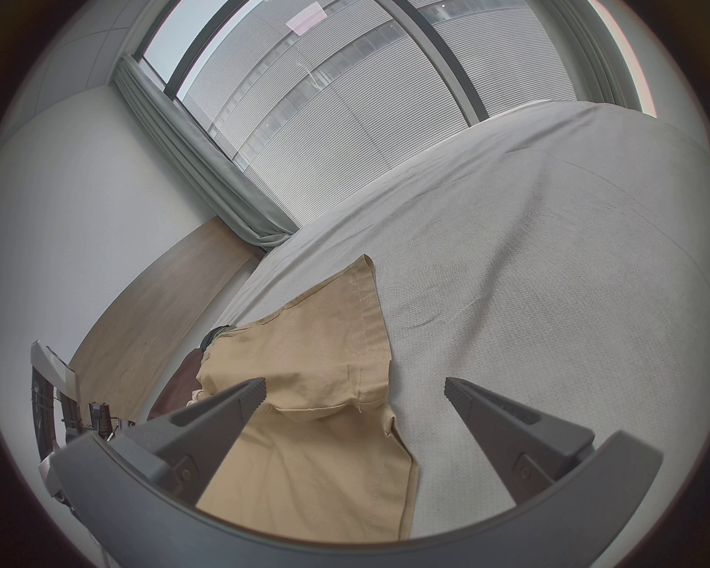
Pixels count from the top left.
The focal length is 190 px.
**distance from camera to the spot at 279,156?**
roughly 104.1 centimeters

**Could you work out the distance between the spot at 497,377 and the spot at 426,440?**
roughly 6.0 centimeters

**Guess how far the spot at 497,377 is from the lens.**
roughly 9.5 centimeters

**Quick one: the spot at 436,129 nearer the lens than the spot at 364,227?**
nope

